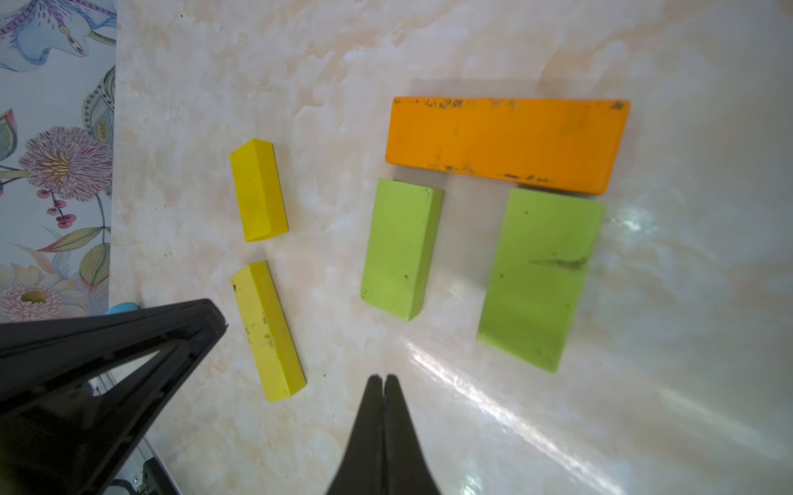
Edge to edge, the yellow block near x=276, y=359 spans 3.0 centimeters.
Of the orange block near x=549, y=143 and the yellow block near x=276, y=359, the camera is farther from the yellow block.
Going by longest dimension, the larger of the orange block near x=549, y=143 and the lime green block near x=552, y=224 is the orange block.
